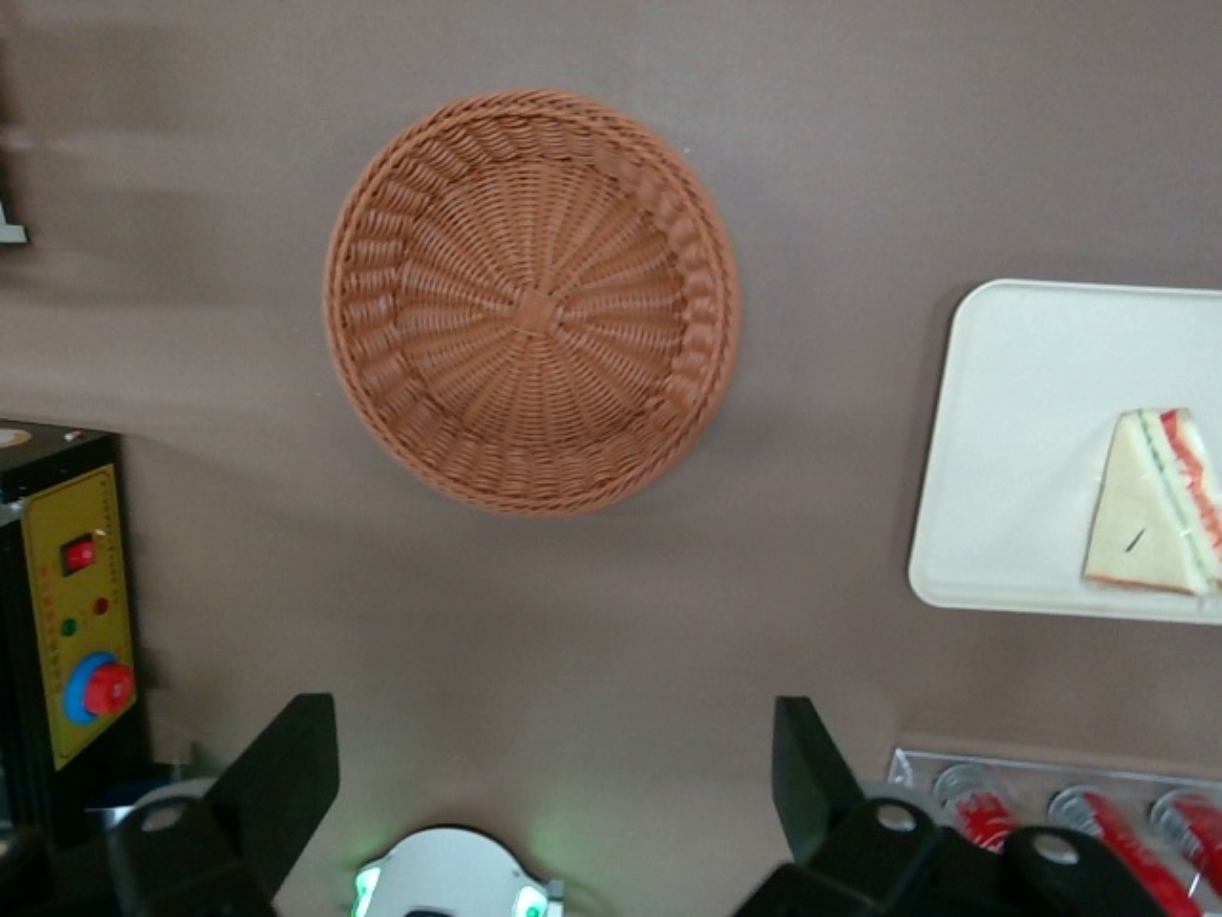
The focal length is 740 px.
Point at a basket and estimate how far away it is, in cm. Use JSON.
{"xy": [531, 277], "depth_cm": 54.8}
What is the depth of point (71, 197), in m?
0.562
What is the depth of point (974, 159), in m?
0.524
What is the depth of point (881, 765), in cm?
67.3
